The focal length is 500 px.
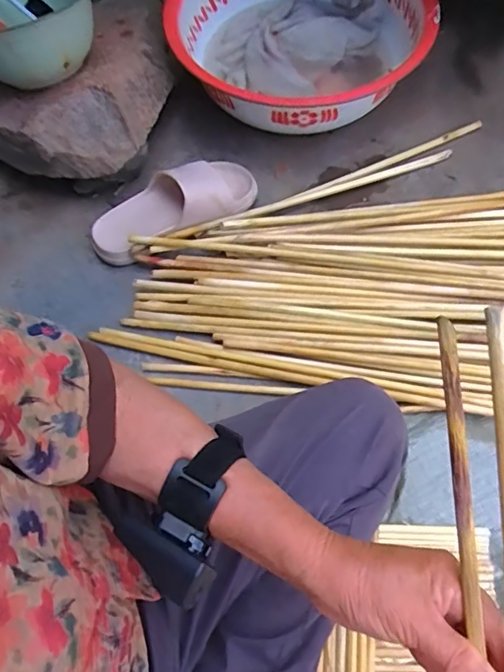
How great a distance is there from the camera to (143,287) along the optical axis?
2.271ft

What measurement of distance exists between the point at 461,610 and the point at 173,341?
0.473 meters

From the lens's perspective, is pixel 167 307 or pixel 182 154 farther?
pixel 182 154

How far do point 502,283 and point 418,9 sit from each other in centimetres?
46.9

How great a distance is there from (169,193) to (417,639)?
0.624m

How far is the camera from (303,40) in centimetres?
85.8

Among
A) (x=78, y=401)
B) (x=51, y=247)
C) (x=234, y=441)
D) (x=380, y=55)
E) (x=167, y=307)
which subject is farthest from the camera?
(x=380, y=55)

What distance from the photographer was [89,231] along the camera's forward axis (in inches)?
29.26

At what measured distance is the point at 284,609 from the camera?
44.8 cm

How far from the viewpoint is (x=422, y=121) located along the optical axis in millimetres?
827

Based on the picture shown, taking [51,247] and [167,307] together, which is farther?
[51,247]

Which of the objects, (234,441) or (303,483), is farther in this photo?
(303,483)

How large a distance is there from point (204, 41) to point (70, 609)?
0.870 meters

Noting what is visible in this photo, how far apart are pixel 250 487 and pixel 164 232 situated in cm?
48.1

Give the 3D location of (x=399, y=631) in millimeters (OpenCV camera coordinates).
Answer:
(80, 161, 264)

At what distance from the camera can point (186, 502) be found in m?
0.309

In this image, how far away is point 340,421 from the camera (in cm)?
46.3

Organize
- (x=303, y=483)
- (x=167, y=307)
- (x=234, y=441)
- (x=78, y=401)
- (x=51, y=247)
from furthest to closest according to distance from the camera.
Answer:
(x=51, y=247) > (x=167, y=307) > (x=303, y=483) > (x=234, y=441) > (x=78, y=401)

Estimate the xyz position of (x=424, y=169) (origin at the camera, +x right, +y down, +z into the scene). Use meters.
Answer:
(0.266, -0.256, 0.789)

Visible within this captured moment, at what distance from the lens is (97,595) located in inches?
11.62

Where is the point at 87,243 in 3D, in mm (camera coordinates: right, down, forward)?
(-239, -133, 746)

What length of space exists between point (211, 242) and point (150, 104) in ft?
0.779

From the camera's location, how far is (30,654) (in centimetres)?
21.1
